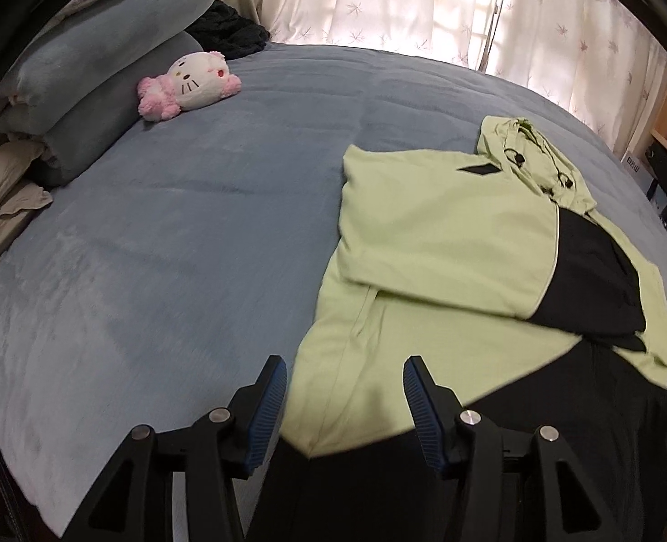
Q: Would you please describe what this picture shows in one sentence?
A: A two-fingered gripper is positioned over a light green and black hooded garment lying partly folded on a bed, with a plush toy and curtains in the background.
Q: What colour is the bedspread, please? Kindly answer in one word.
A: Blue
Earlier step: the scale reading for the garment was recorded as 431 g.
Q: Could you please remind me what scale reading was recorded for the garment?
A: It was 431 g.
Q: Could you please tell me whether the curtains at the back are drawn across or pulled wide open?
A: The curtains are drawn across.
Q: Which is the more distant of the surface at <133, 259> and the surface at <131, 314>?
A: surface at <133, 259>
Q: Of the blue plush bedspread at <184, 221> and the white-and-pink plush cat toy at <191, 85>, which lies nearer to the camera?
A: blue plush bedspread
